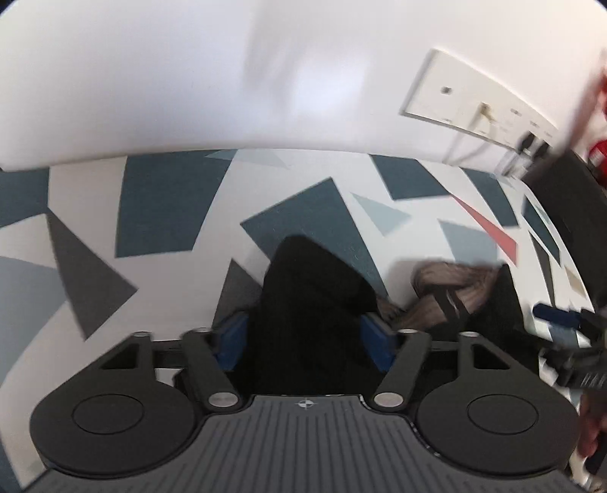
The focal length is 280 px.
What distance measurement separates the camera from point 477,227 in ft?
1.01

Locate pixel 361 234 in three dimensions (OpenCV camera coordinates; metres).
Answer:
(0.051, -0.014, 0.247)

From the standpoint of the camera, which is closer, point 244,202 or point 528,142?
point 244,202

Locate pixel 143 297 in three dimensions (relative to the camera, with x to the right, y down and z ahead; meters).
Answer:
(-0.107, 0.032, 0.165)

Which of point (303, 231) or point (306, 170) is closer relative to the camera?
point (303, 231)

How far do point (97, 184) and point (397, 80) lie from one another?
0.31m

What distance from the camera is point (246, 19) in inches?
6.59

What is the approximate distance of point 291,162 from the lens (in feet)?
0.90

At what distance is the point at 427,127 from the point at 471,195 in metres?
0.12

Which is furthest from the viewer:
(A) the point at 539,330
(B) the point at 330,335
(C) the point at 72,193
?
(A) the point at 539,330

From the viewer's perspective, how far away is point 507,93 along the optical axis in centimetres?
28.0

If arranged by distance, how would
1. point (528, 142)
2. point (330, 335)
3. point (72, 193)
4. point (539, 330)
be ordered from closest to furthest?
point (330, 335) < point (72, 193) < point (539, 330) < point (528, 142)

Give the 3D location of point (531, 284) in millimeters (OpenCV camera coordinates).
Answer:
(302, 46, 286)

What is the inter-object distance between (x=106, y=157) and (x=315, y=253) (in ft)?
0.76

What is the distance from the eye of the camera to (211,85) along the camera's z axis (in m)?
0.21

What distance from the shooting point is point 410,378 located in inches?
2.67

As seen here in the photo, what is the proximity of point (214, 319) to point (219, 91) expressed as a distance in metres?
0.19

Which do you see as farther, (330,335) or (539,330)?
(539,330)

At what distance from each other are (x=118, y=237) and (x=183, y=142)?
118 mm

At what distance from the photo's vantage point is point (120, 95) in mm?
181

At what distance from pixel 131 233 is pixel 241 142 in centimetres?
14.5

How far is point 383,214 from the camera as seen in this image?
0.883 feet

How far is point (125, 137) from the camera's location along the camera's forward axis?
217 mm
